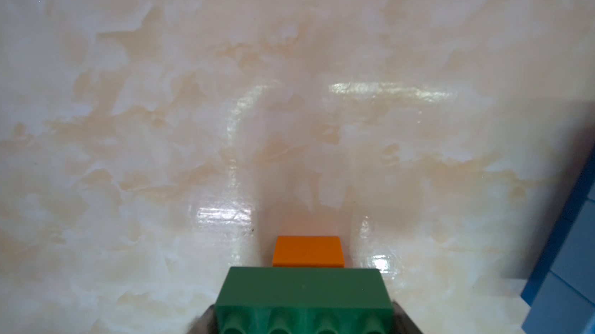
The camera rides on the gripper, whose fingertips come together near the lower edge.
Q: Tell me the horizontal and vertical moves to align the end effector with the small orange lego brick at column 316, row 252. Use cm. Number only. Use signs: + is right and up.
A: [0.7, 1.1]
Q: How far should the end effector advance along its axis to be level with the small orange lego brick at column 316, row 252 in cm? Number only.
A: 2.4
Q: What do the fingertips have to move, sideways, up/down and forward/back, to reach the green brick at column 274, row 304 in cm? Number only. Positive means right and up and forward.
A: [-0.9, 1.8, -0.7]
